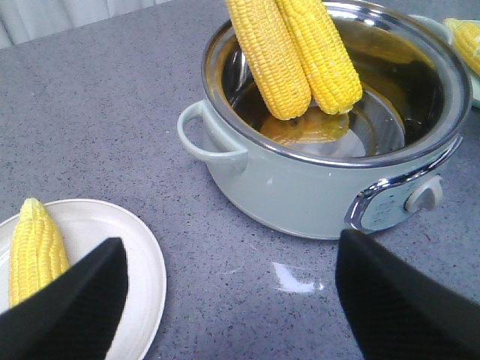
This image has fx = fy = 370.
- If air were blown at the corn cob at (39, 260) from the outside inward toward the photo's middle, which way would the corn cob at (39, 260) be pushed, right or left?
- right
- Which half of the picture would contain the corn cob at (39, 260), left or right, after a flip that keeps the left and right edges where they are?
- left
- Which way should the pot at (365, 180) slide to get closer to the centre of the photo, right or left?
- left
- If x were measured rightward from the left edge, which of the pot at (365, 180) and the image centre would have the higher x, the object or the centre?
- the object
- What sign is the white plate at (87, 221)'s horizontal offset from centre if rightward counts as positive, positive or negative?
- negative
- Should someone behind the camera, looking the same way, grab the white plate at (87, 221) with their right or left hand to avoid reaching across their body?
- left
